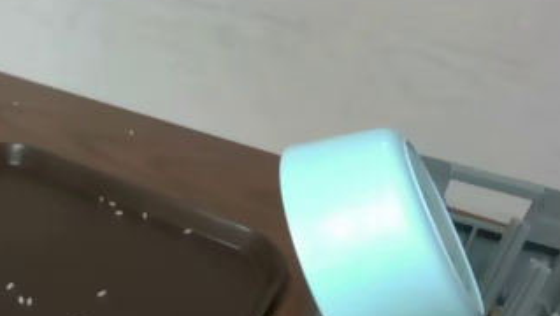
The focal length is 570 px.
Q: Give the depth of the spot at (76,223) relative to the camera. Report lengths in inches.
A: 16.7 in
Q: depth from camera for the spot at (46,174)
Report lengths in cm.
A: 48.1 cm
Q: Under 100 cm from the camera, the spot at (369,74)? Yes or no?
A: yes
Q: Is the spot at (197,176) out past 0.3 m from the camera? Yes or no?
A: yes
